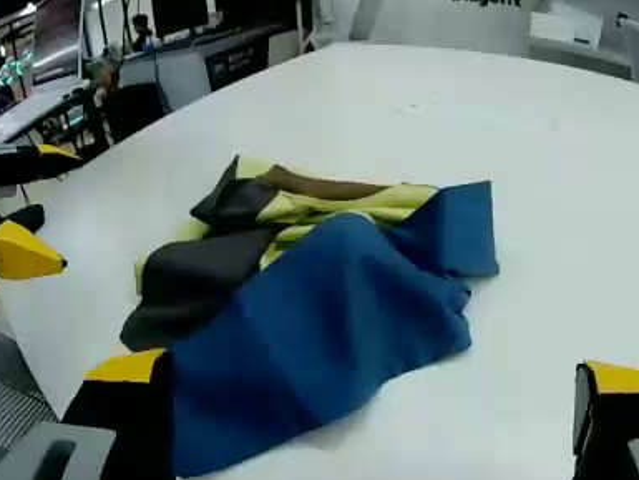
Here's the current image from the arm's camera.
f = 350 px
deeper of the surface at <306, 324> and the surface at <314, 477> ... the surface at <306, 324>
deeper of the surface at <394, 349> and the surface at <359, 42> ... the surface at <359, 42>
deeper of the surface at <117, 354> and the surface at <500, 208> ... the surface at <500, 208>
